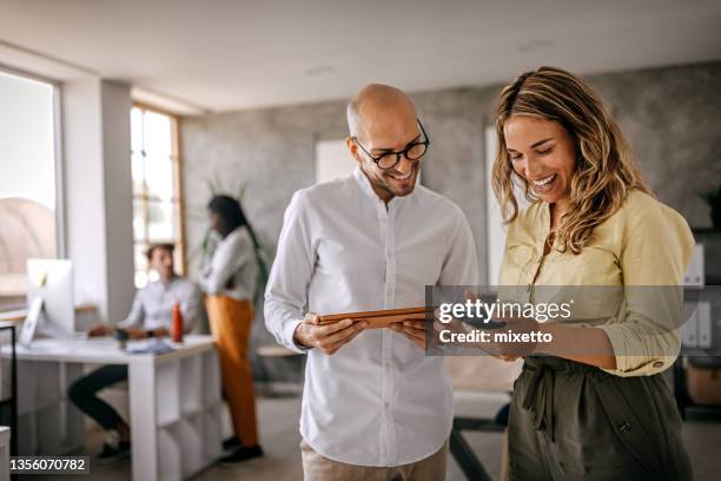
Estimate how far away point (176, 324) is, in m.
3.78
